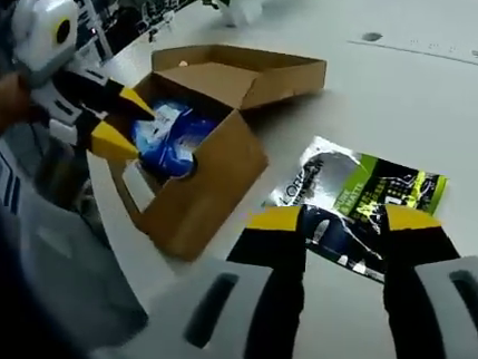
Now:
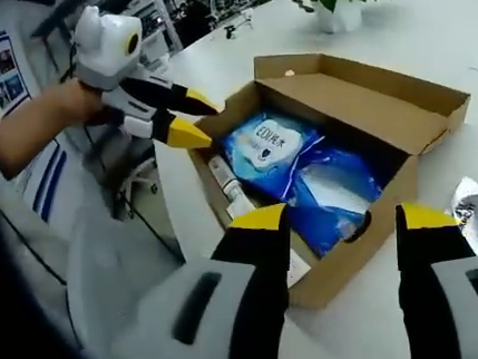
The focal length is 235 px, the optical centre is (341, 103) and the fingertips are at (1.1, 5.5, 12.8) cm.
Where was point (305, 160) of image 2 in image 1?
[180, 131]
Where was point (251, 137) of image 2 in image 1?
[150, 122]
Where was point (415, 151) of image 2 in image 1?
[237, 105]
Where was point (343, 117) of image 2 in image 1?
[207, 91]
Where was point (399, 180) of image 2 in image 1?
[223, 130]
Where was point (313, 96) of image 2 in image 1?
[193, 79]
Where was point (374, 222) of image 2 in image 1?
[205, 167]
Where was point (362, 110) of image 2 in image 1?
[224, 84]
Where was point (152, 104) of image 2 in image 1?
[78, 104]
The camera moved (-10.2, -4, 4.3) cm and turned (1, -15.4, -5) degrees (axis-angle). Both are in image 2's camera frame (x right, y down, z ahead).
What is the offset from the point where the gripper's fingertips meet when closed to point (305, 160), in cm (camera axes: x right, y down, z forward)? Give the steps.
Match in image 1: (180, 131)
Lens distortion: too large to triangulate
Estimated depth ≈ 25.9 cm
Right of the camera ≈ -4.1 cm
Down from the camera ≈ 6.4 cm
From the fingertips = (right, down, depth) − fingertips = (-4.1, 6.4, 25.9) − (1.1, 5.5, 12.8) = (-5.2, 0.9, 13.1) cm
Is that point where the fingertips would close? no
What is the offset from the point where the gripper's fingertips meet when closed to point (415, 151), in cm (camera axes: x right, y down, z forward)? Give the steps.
Match in image 1: (237, 105)
Lens distortion: too large to triangulate
Estimated depth ≈ 19.3 cm
Right of the camera ≈ 6.3 cm
Down from the camera ≈ 4.1 cm
From the fingertips = (right, down, depth) − fingertips = (6.3, 4.1, 19.3) − (1.1, 5.5, 12.8) = (5.2, -1.4, 6.5) cm
Is that point where the fingertips would close? no
